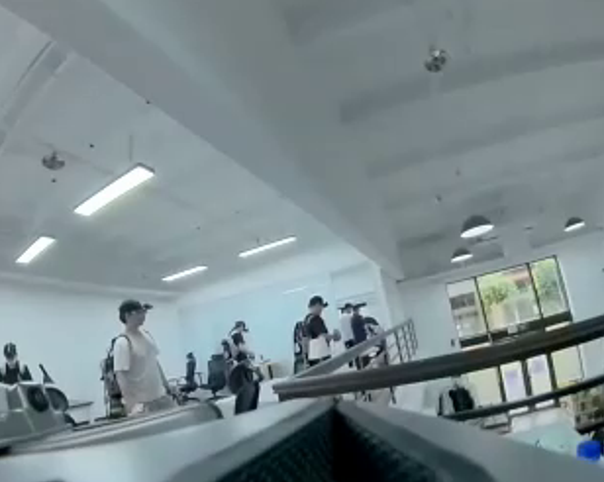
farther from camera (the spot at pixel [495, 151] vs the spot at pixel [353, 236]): spot at pixel [495, 151]
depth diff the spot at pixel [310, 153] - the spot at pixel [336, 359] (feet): 1.0
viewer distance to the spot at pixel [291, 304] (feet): 19.1
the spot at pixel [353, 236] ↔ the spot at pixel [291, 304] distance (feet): 9.7
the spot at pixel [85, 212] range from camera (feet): 9.5
